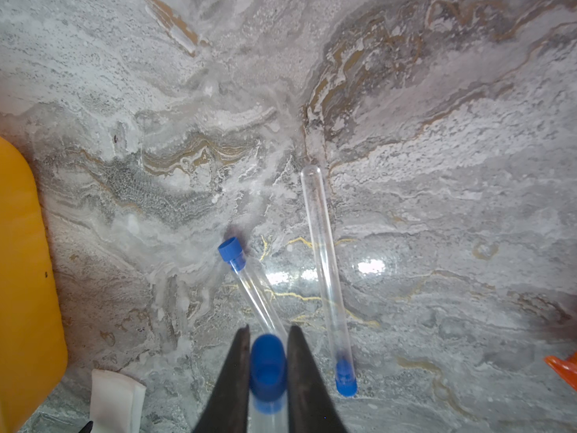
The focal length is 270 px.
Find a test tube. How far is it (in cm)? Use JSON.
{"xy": [313, 187], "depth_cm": 17.4}
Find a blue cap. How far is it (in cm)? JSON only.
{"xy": [269, 356], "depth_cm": 8.8}
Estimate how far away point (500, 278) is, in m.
0.173
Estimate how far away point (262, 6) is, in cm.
16.1
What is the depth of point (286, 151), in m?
0.177
